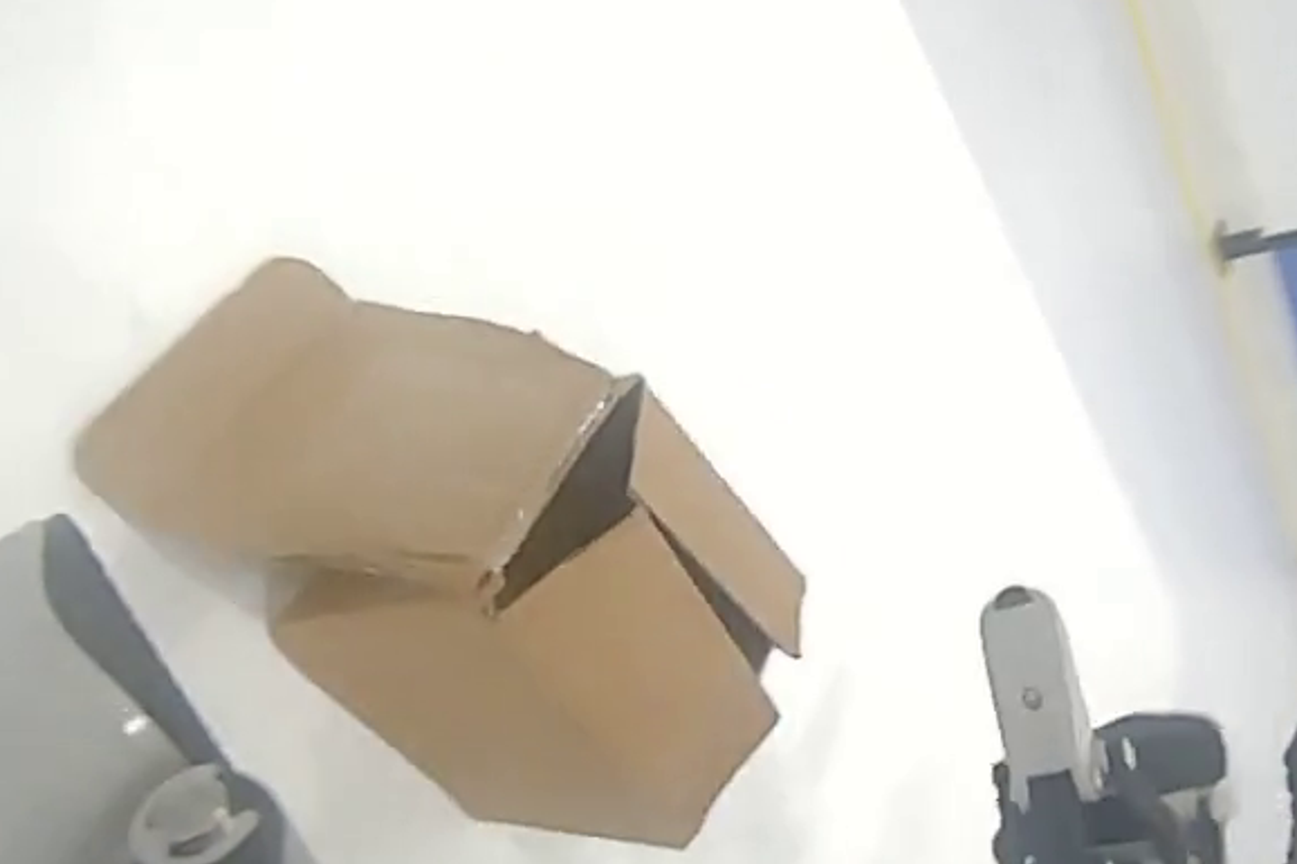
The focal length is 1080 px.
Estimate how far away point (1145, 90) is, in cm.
302.8
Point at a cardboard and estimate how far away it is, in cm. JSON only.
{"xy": [532, 593], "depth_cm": 21.7}
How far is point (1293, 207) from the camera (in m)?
3.259
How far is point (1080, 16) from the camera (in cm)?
264.8
